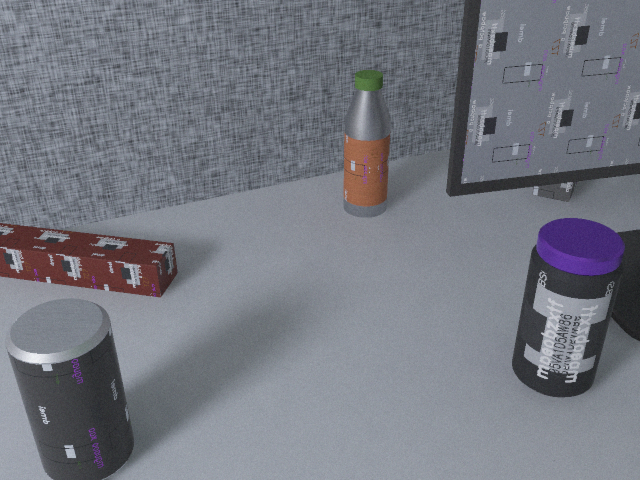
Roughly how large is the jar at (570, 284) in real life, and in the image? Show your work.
Physical span ≈ 14.3 cm
Edges: (543, 394), (587, 220)
Apparent span = √((587 - 543)² + (394 - 220)²) = 179 px
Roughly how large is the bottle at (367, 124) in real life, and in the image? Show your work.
Physical span ≈ 16.6 cm
Edges: (363, 217), (370, 70)
Apparent span = √((370 - 363)² + (217 - 70)²) = 147 px
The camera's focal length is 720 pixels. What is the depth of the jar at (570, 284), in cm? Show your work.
Distance = focal length × physical span / apparent span = 720 × 14.3 / 179 = 57.5 cm
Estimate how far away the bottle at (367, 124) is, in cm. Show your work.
Distance = focal length × physical span / apparent span = 720 × 16.6 / 147 = 81.3 cm
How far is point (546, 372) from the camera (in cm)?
56.6
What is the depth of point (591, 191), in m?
0.88
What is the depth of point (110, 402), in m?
0.49
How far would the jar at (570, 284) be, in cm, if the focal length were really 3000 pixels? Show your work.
Distance = focal length × physical span / apparent span = 3000 × 14.3 / 179 = 239.7 cm
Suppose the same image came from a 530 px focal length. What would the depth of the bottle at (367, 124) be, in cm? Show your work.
Distance = focal length × physical span / apparent span = 530 × 16.6 / 147 = 59.9 cm
